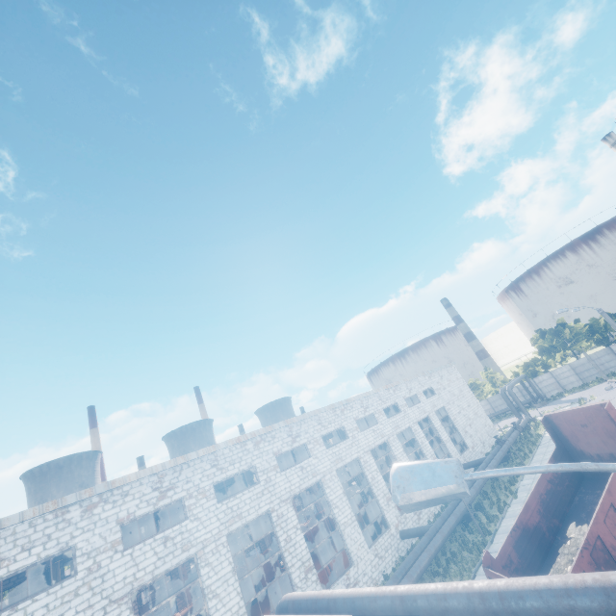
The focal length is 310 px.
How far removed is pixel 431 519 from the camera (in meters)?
25.5

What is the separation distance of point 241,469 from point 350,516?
8731mm

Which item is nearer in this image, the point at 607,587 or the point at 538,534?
the point at 607,587

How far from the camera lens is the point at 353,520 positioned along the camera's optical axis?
21031mm

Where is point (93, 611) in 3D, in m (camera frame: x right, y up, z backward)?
(-8.28, -11.74, -11.91)

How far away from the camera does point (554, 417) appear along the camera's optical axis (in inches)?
522

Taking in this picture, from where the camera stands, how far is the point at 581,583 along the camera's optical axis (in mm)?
4652

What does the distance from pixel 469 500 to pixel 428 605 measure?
20.8 meters

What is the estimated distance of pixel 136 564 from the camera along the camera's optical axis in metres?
13.4

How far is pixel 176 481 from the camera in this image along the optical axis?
16.0 meters

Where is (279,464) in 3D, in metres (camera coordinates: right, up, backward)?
(-3.70, -20.38, -40.12)

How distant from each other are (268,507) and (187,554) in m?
4.85

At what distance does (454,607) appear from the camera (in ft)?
18.9

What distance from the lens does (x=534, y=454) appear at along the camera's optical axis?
29.2 m

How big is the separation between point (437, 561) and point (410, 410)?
15.3 metres

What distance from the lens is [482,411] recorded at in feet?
142

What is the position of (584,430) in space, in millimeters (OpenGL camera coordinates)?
(10922, -4844, -12156)

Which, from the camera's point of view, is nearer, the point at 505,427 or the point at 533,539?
the point at 533,539

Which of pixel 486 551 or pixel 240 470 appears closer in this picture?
pixel 486 551

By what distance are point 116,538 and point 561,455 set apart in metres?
19.4

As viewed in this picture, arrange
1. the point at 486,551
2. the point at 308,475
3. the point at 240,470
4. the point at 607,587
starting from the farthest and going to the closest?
the point at 308,475 > the point at 240,470 > the point at 486,551 > the point at 607,587

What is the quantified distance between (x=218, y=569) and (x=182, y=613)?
14946 millimetres

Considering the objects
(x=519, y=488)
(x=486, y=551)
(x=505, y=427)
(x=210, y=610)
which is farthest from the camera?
(x=505, y=427)
